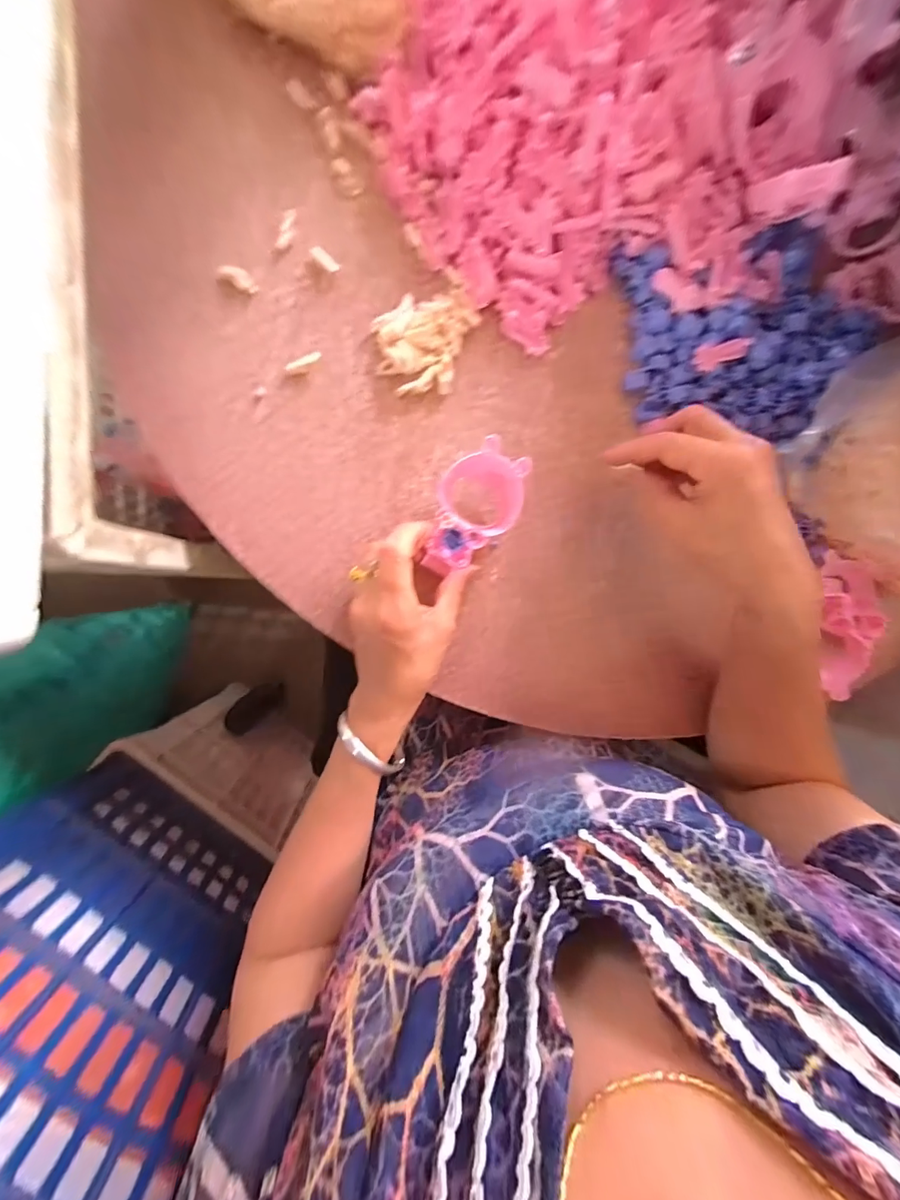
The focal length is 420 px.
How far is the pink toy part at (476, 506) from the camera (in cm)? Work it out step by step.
Endpoints: (520, 457), (438, 576)
True span ≈ 10.7 cm
Apparent span = sqrt((520 - 438)^2 + (576 - 457)^2) = 145 px
Depth = focal length * true span / apparent span = 420 * 10.7 / 145 = 31.0 cm
